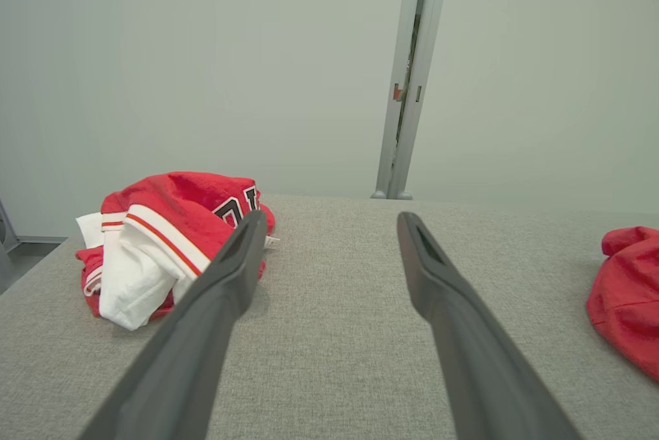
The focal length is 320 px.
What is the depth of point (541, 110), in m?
0.713
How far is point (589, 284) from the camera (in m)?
0.313
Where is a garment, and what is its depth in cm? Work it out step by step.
Position in the image: (169, 219)
Endpoints: (85, 293), (236, 177)
Apparent size = √((236 - 85)² + (293 - 177)²) = 190 px
Real size ≈ 15.4 cm
Depth = focal length · real size / apparent size = 320 · 15.4 / 190 = 25.9 cm
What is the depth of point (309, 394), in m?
0.210
